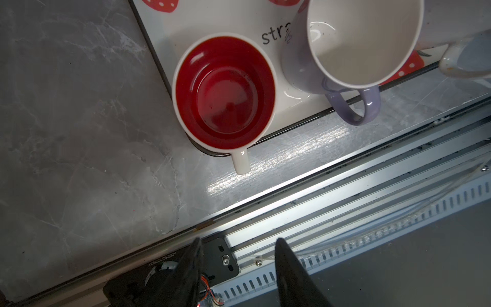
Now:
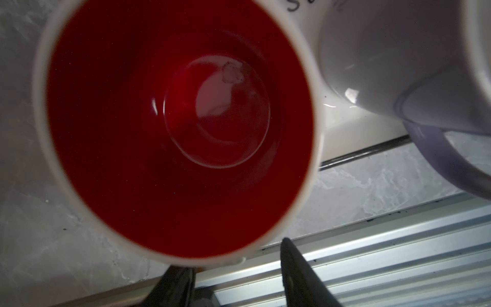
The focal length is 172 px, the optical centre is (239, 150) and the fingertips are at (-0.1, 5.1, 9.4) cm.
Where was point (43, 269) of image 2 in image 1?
[93, 229]
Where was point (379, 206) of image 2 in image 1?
[328, 156]
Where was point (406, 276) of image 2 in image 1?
[354, 207]
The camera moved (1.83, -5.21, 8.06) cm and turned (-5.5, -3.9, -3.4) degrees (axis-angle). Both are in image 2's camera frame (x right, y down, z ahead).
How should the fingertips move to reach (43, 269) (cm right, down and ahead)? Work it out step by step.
Same point in image 1: (93, 229)
Lens distortion: small
Corrected for the turn = (93, 229) rotated by (5.5, 3.9, 3.4) degrees = (113, 199)
Parallax in x = 113 − 43 = 70 px
Pixels from centre = 113 − 239 = -126 px
Depth = (focal length × move right − pixels from centre × move ahead) / parallax = (172 × 1.83 − (-126) × 8.06) / 70 = (314.76 − (-1015.56)) / 70 = 1330.32 / 70 = 19.0 cm
Right of the camera ≈ -21.7 cm
Down from the camera ≈ 12.2 cm
From the fingertips = (right, down, depth) − fingertips = (-21.7, 12.2, 19.0) − (-0.1, 5.1, 9.4) = (-21.6, 7.1, 9.6) cm
Would closing now pinch that exact spot? no
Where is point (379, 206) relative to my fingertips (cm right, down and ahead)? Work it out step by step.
Same point in image 1: (328, 156)
Lens distortion: small
Corrected for the turn = (328, 156) rotated by (5.5, 3.9, 3.4) degrees = (343, 145)
Parallax in y = 145 − 206 = -61 px
Pixels from centre = 145 − 150 = -5 px
Depth = (focal length × move down − pixels from centre × move ahead) / parallax = (172 × (-5.21) − (-5) × 8.06) / (-61) = (-896.12 − (-40.3)) / (-61) = -855.82 / (-61) = 14.0 cm
Right of the camera ≈ 11.4 cm
Down from the camera ≈ 4.3 cm
From the fingertips = (right, down, depth) − fingertips = (11.4, 4.3, 14.0) − (-0.1, 5.1, 9.4) = (11.5, -0.8, 4.6) cm
Would closing now pinch that exact spot? no
